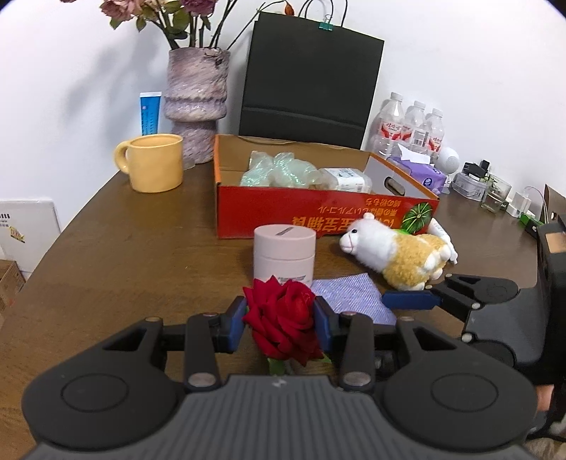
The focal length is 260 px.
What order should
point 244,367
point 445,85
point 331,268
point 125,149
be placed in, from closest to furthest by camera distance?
point 244,367, point 331,268, point 125,149, point 445,85

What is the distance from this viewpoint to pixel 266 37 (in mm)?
386

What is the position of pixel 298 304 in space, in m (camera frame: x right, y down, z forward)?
(0.010, 0.035, 0.138)

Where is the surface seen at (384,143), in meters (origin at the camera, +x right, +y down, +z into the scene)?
(0.263, -0.238, 0.599)

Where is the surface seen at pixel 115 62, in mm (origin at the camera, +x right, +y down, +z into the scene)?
(-399, -426, 440)

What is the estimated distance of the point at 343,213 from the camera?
1.067 feet

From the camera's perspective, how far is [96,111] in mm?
499

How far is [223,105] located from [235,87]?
86mm

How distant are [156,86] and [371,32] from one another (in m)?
0.539

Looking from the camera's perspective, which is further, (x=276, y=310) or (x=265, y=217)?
(x=265, y=217)

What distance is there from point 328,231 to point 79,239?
1.073ft

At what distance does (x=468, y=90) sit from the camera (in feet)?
1.854

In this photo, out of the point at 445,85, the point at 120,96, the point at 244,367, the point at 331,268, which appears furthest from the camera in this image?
the point at 445,85

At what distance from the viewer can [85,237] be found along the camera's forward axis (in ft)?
0.887

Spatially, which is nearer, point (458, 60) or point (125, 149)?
point (125, 149)

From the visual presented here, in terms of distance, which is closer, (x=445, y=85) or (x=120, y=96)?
(x=120, y=96)

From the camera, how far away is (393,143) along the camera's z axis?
0.590m

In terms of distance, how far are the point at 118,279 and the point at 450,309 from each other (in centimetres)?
31.3

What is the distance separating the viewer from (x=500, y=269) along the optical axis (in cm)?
35.5

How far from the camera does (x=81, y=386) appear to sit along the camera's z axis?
0.045m

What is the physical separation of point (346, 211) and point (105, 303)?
28.9 centimetres

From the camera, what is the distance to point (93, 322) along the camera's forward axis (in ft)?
0.592

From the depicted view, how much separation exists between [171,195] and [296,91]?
30.1 cm
